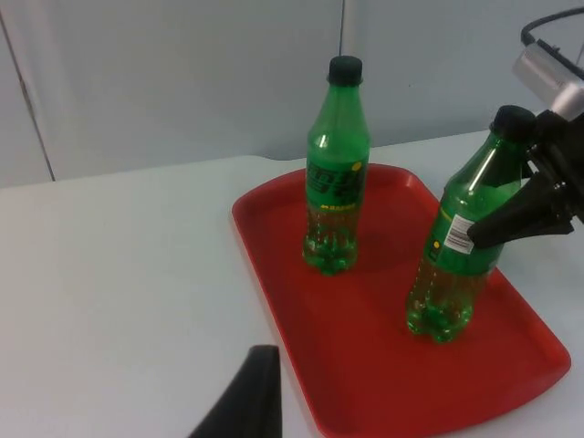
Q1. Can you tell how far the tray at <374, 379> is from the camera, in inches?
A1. 20.5 inches

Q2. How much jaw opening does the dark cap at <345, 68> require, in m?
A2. 0.027 meters

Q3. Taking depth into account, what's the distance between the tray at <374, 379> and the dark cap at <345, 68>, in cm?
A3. 28.1 centimeters

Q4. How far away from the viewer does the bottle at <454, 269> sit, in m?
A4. 0.488 meters

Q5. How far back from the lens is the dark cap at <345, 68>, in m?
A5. 0.478 meters

